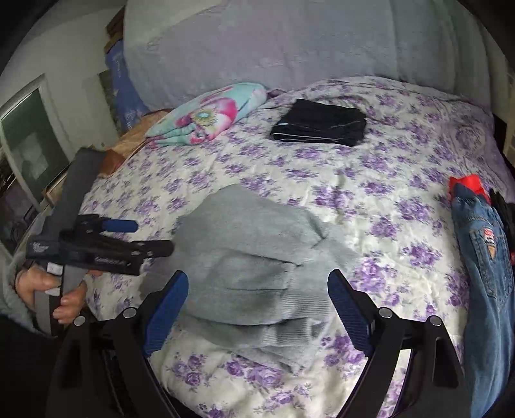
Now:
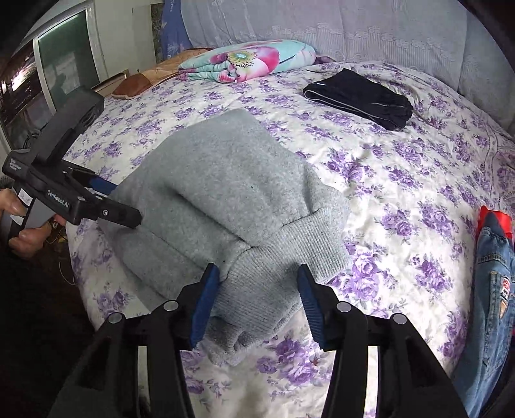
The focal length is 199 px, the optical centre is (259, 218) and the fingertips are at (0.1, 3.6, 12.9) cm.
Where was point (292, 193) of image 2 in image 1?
[306, 229]
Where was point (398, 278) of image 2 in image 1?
[397, 268]
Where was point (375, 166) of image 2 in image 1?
[352, 188]
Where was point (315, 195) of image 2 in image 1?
[321, 227]
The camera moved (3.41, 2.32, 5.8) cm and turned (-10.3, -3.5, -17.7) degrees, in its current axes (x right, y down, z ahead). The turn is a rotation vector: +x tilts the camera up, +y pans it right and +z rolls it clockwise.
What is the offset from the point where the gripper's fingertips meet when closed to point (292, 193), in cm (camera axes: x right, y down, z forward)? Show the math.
Same point in image 1: (306, 229)
Lens distortion: too large to triangulate
Depth by eye ≈ 14.7 cm
Right of the camera = (x - centre x) × depth / focal length = (292 - 259) × 14.7 / 199 = 2.4 cm
Down from the camera = (y - centre y) × depth / focal length = (193 - 218) × 14.7 / 199 = -1.8 cm
From the fingertips = (right, down, depth) - fingertips = (2.4, -1.8, 14.7) - (0.1, 3.6, 12.9) = (2.3, -5.4, 1.8) cm
Between the fingers? no
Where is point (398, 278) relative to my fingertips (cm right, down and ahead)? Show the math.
Same point in image 1: (397, 268)
Lens distortion: too large to triangulate
Depth by eye ≈ 15.2 cm
Right of the camera ≈ 13.6 cm
Down from the camera ≈ 5.8 cm
From the fingertips = (right, down, depth) - fingertips = (13.6, 5.8, 15.2) - (0.1, 3.6, 12.9) = (13.5, 2.2, 2.3) cm
Between the fingers? no
